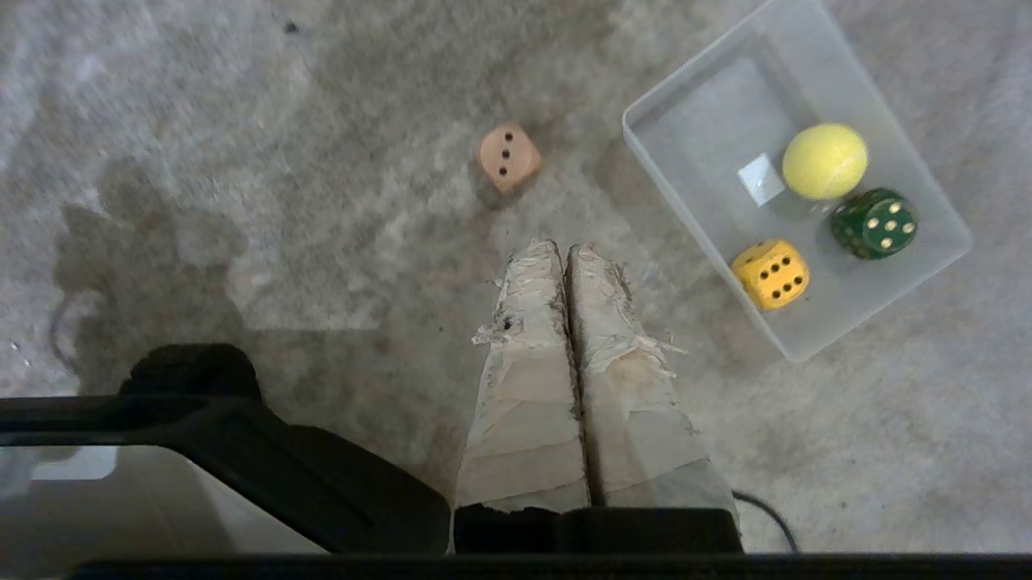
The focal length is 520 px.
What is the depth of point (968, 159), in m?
0.486
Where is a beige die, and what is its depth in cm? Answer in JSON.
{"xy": [508, 156], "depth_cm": 45.6}
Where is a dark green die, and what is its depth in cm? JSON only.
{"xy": [874, 222], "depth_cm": 44.6}
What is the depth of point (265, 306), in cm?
53.6
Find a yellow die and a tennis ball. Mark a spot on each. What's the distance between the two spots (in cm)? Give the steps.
Yellow die: pixel (771, 273), depth ≈ 45.5 cm
Tennis ball: pixel (826, 160), depth ≈ 43.5 cm
Gap in the image plane ≈ 10.2 cm
Depth gap = 45.5 - 43.5 = 2.0 cm
Straight-line distance = sqrt(gap in the image plane^2 + depth gap^2) = sqrt(10.2^2 + 2.0^2) = 10.4 cm
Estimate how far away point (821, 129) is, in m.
0.440
